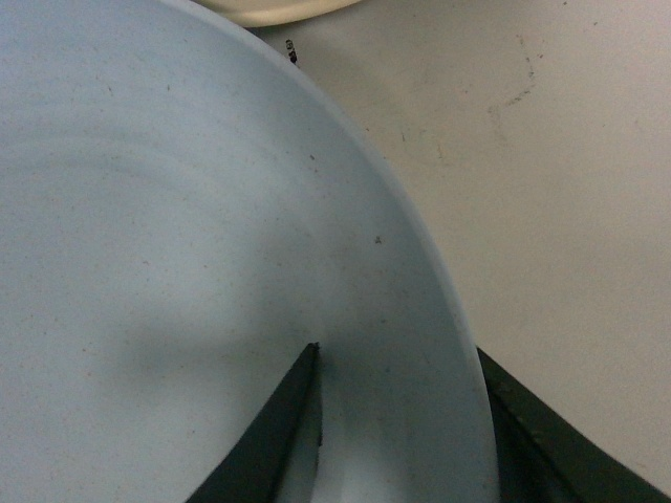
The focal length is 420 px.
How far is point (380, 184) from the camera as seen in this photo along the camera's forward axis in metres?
0.08

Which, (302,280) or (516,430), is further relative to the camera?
(302,280)

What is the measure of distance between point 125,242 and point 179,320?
2.5 cm

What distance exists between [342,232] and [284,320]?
0.088 ft

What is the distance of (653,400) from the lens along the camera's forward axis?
98 mm

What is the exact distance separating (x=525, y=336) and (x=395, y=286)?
4.1 centimetres

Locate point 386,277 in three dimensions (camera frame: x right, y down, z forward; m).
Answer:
(0.010, 0.004, 0.087)

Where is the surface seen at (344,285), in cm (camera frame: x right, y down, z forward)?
(0.2, 0.7, 9.5)

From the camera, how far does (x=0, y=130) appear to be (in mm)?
113

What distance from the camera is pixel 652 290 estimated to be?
10.0 centimetres

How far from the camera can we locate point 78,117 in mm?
110

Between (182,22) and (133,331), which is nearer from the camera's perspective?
(182,22)

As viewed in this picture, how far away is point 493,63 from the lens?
0.353ft

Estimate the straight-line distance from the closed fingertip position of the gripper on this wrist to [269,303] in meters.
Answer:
0.03

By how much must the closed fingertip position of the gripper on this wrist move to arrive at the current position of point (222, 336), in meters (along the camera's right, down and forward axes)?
(-0.036, -0.002, 0.004)

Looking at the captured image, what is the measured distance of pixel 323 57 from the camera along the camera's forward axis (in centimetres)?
11.2

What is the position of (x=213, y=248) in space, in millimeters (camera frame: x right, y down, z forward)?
(-31, -2, 106)

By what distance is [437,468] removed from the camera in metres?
0.08

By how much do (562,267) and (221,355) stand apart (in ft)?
0.29

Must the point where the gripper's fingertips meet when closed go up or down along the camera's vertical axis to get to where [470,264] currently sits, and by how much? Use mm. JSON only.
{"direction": "up", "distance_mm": 20}

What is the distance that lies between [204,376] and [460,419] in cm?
6.2

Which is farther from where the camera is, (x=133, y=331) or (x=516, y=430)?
(x=133, y=331)

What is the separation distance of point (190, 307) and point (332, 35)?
0.08 metres

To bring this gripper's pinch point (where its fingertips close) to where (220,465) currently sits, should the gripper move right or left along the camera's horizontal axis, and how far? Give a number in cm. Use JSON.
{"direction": "left", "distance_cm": 2.6}

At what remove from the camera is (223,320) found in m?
0.10
